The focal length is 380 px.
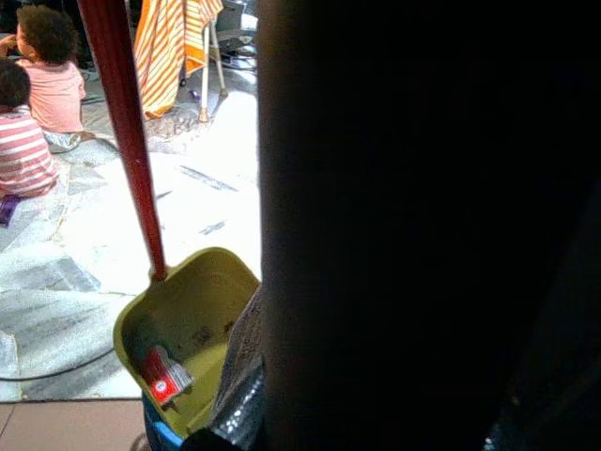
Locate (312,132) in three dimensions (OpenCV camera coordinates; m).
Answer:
(0.002, -0.013, 0.056)

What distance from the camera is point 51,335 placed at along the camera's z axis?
36.09 inches

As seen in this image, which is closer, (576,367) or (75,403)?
(576,367)

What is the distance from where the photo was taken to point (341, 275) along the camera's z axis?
6.1 cm

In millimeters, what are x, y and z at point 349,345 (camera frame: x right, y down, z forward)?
(9, 21, 66)

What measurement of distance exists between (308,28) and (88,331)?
1080 mm

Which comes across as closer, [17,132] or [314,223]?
[314,223]

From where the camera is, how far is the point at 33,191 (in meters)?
1.302

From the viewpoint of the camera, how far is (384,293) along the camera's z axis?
6.0 cm

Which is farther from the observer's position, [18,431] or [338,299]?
[18,431]

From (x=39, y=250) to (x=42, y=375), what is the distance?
1.433 feet

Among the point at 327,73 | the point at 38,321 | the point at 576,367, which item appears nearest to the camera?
the point at 327,73

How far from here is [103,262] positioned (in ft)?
3.739

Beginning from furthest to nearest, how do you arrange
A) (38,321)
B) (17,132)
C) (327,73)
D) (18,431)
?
(17,132), (38,321), (18,431), (327,73)

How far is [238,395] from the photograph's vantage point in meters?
0.073

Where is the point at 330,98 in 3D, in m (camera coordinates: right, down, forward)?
(0.004, -0.018, 0.055)

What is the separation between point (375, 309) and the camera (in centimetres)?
6.2

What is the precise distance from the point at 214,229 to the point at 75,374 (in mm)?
640

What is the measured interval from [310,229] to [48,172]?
1562 millimetres

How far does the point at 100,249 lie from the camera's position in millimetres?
1185

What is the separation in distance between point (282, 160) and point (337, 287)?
0.022 meters

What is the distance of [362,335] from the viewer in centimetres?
6.5
